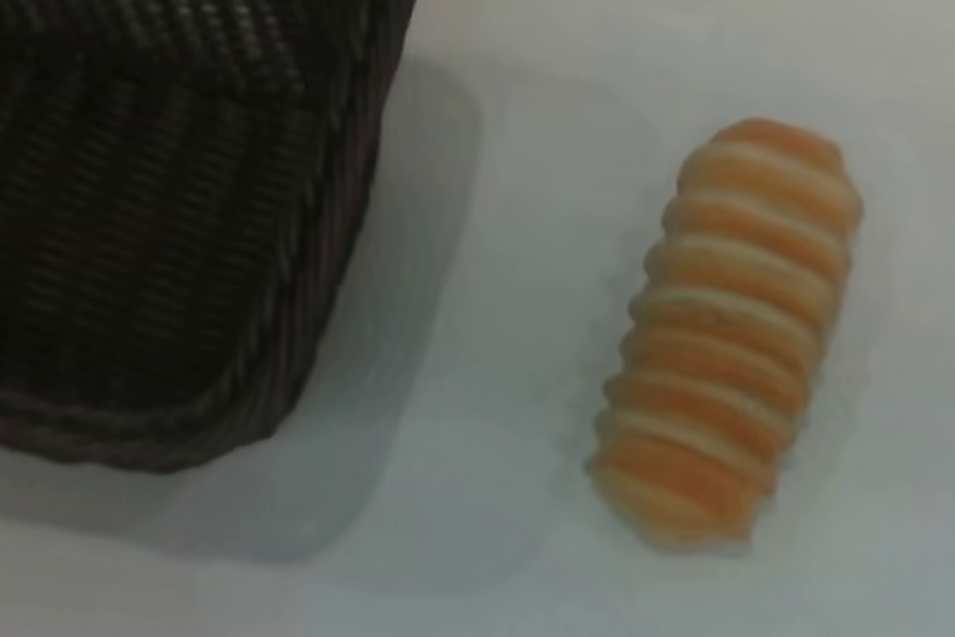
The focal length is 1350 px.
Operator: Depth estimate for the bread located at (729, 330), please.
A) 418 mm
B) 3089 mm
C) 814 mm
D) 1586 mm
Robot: A
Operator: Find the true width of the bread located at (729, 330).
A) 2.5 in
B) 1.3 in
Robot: A
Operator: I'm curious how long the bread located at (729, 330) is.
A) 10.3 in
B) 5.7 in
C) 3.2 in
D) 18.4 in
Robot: B
